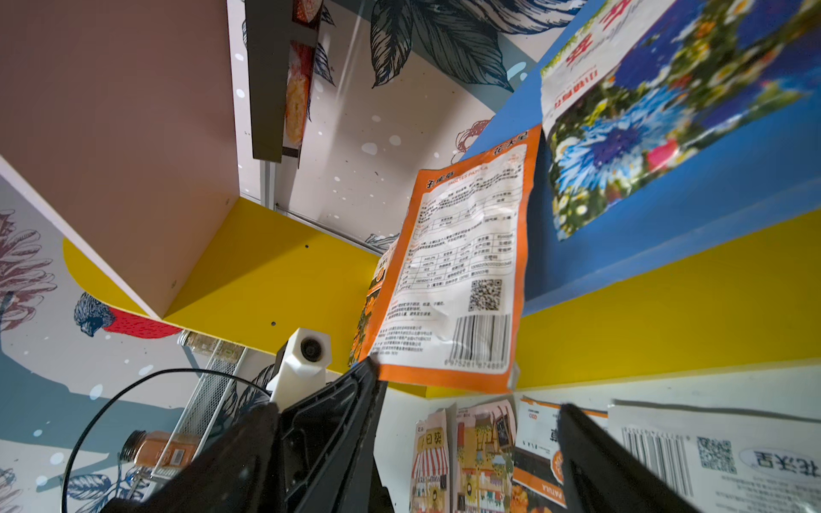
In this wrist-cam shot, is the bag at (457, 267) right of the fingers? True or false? true
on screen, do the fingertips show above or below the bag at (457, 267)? The fingertips appear below the bag at (457, 267) in the picture.
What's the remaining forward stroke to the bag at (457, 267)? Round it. 8 cm ahead.
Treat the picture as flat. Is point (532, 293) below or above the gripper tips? Point (532, 293) appears above the gripper tips in the picture.
